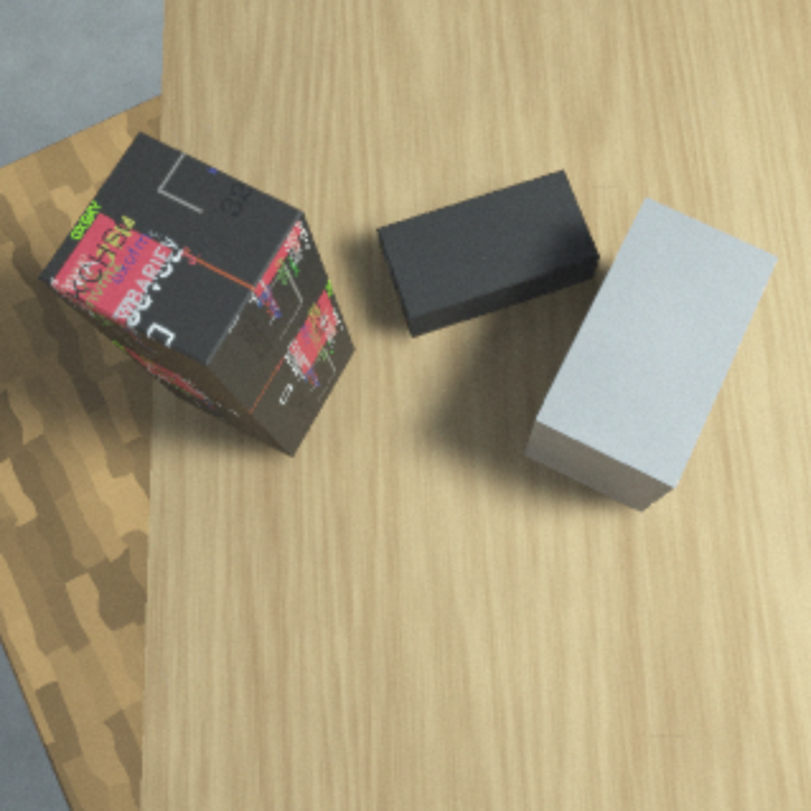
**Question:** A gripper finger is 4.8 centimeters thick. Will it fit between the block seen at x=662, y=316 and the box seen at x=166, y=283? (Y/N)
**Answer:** Y

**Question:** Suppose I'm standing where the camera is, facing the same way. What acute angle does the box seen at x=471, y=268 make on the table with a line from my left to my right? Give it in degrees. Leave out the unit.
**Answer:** 18

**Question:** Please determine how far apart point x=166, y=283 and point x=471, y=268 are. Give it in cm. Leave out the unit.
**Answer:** 14.4

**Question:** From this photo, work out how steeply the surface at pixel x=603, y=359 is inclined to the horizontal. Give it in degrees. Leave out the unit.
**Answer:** 0

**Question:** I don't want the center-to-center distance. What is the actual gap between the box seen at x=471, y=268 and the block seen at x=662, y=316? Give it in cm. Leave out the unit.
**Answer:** 0.7

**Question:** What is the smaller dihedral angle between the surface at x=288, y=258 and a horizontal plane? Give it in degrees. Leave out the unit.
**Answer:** 89

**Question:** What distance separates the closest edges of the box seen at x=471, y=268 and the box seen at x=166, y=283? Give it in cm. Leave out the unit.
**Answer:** 2.3

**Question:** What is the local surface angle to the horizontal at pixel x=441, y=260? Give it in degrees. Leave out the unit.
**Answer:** 0

